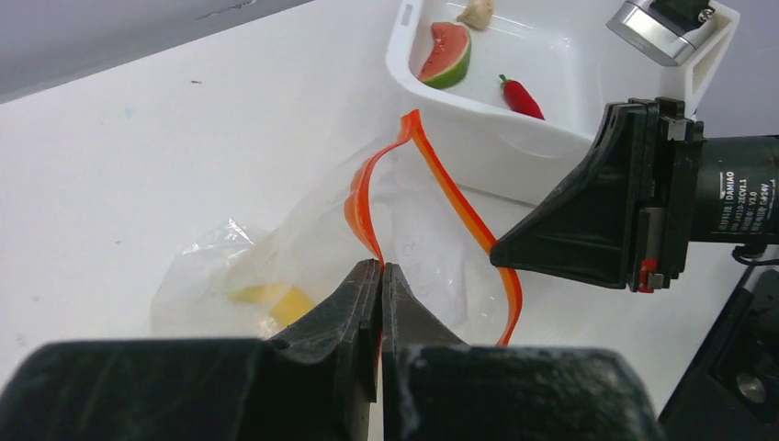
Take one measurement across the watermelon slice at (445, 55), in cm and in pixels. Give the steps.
True span ≈ 5.5 cm
Endpoints: (432, 52), (468, 62)
Span in the image = sqrt((468 - 432)^2 + (62 - 52)^2) = 37 px
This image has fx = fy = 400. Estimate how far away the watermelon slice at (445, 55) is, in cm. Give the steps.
Depth = focal length * true span / span in the image = 400 * 5.5 / 37 = 59.5 cm
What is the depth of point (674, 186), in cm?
19.1
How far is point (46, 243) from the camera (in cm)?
36.9
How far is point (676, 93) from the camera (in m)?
0.20
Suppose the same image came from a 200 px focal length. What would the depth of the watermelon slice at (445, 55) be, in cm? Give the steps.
Depth = focal length * true span / span in the image = 200 * 5.5 / 37 = 29.7 cm
